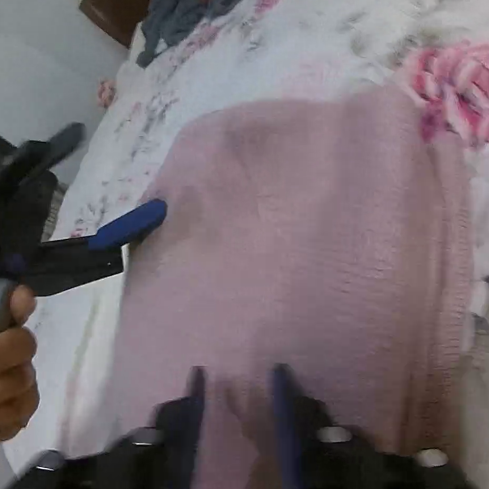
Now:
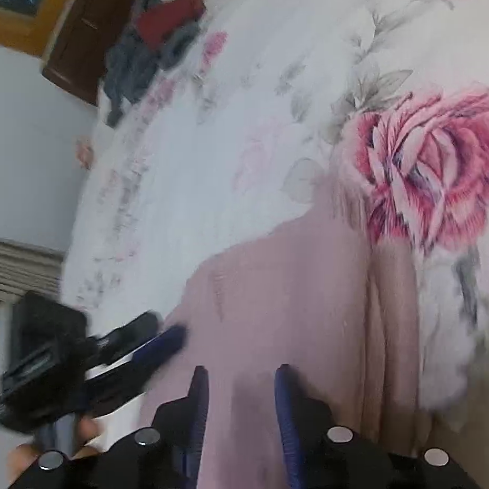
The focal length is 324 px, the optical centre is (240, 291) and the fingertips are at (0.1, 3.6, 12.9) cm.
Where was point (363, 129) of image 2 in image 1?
[423, 59]
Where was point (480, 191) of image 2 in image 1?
out of view
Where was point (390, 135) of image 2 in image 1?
[448, 63]
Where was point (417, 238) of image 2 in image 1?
[466, 140]
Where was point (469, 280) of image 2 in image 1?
out of view
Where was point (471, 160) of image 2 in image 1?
out of view
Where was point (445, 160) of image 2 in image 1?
out of view
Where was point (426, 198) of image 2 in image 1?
[475, 112]
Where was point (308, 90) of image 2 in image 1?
[369, 32]
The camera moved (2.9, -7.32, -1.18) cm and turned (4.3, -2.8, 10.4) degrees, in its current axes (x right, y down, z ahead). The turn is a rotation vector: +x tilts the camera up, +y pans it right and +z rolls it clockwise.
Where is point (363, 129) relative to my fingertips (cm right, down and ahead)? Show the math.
In image 1: (423, 59)
Lens distortion: too large to triangulate
Depth by eye ≈ 18.2 cm
Right of the camera ≈ 8.1 cm
Down from the camera ≈ -10.6 cm
Offset = (right, down, depth) - fingertips = (8.1, -10.6, 18.2) - (0.1, 3.6, 12.9) = (8.0, -14.2, 5.3) cm
Between the fingers? no
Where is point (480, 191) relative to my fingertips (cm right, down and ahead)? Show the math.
In image 1: out of view, so can't triangulate
Depth by eye ≈ 11.5 cm
Right of the camera ≈ 11.2 cm
Down from the camera ≈ -4.7 cm
Offset = (right, down, depth) - fingertips = (11.2, -4.7, 11.5) - (0.1, 3.6, 12.9) = (11.1, -8.3, -1.4) cm
Between the fingers? no
